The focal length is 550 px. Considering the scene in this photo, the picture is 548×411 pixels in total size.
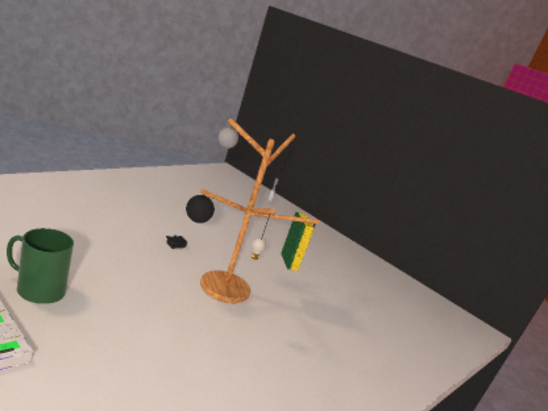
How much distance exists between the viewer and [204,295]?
1162mm

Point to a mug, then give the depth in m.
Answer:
[42,266], 0.934 m

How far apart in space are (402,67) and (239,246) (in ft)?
2.434

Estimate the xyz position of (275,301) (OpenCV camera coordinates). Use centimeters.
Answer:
(0.4, 21.8, 123.5)

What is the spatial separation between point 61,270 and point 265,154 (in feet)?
1.471

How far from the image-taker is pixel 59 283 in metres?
0.971

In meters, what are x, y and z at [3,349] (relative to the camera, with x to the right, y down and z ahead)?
(-0.419, 0.223, 0.803)

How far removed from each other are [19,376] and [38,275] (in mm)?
202

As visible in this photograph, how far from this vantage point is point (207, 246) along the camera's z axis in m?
1.372

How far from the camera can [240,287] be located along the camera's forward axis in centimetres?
121.2

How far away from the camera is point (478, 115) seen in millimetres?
1439

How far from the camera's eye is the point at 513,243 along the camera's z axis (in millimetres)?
1409

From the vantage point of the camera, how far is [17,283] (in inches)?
38.20

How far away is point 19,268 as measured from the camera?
3.170ft

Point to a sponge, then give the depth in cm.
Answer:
[297, 243], 114.7 cm
